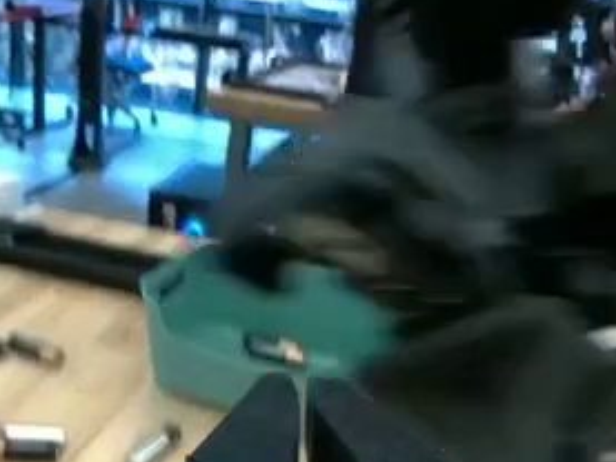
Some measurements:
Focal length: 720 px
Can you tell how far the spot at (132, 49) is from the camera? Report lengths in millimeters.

It's about 4600 millimeters away.

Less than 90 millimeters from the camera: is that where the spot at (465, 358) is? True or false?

false

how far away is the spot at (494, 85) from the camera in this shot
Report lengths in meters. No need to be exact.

It's roughly 0.23 meters from the lens.

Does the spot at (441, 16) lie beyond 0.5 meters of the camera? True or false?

false

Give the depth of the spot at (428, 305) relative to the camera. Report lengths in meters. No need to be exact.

That's 0.17 meters.

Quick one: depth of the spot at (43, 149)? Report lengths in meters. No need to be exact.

Maybe 4.20 meters.

